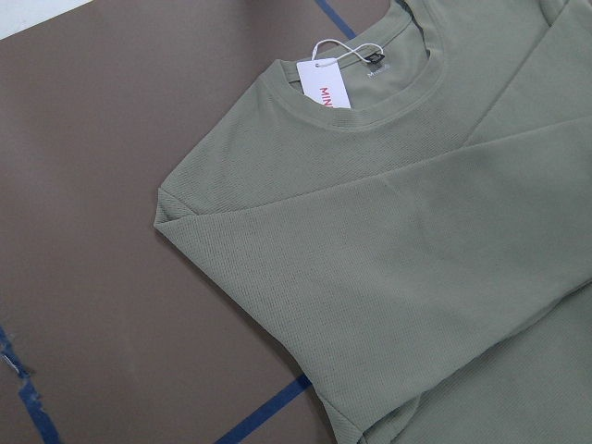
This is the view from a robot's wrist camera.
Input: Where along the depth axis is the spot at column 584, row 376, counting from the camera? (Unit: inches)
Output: 13.3 inches.
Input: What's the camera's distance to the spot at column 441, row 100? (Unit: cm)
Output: 42.0 centimeters.
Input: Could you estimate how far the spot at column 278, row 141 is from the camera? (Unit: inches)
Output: 15.1 inches.
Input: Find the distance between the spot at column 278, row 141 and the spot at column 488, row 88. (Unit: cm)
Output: 22.3 centimeters.
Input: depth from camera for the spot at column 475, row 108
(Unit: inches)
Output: 16.6 inches.
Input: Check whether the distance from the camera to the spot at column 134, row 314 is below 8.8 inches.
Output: No.
